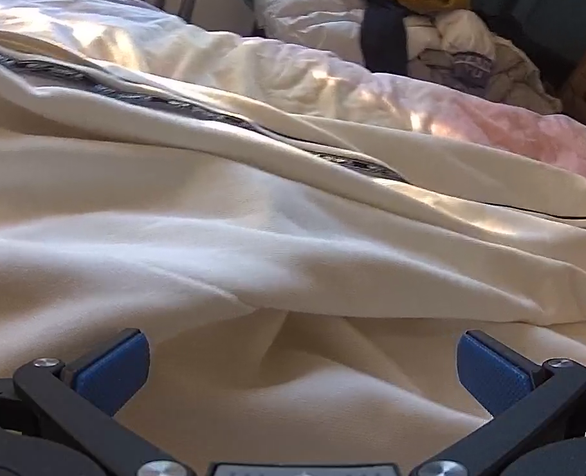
1. Find the bed. Give the pixel, then the depth in inches. Don't guess: give not visible if it isn't shown.
(x=525, y=122), 23.8 inches
2. Tell me the distance from the viewpoint to the surface at (x=568, y=210).
approx. 19.7 inches
3. What depth does the camera see the surface at (x=271, y=334) at?
approx. 9.0 inches
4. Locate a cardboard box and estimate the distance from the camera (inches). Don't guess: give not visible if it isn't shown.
not visible
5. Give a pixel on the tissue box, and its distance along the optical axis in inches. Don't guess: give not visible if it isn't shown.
not visible
